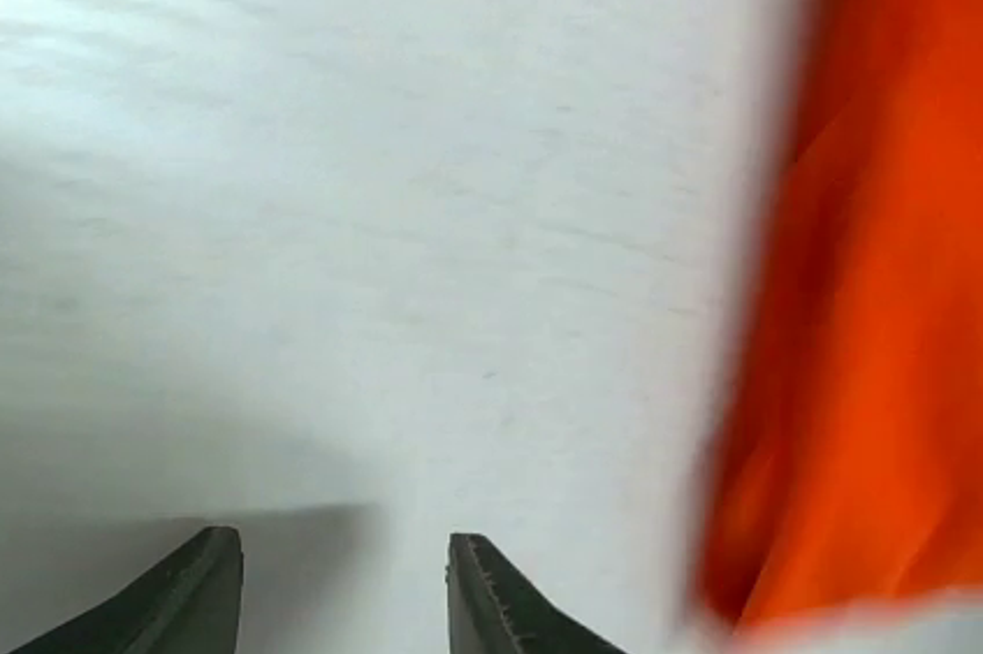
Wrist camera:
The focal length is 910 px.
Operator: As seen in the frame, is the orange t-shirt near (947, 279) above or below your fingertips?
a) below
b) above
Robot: b
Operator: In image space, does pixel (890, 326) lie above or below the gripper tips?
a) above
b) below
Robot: a
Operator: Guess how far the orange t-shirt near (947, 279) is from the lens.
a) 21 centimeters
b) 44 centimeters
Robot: a
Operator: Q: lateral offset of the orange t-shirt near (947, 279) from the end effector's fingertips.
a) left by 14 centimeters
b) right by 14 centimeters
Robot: b
